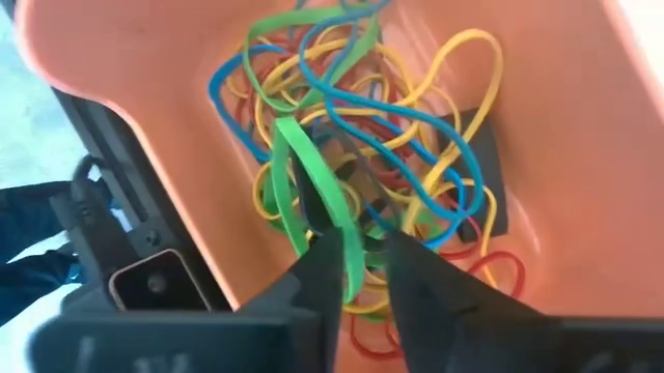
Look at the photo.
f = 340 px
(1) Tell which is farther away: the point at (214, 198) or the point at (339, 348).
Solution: point at (339, 348)
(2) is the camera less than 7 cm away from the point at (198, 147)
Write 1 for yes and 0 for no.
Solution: 0
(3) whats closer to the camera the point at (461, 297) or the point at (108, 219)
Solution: point at (461, 297)
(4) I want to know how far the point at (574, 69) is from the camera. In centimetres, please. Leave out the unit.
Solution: 9.7
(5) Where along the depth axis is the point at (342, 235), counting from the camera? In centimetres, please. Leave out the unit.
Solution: 9.7
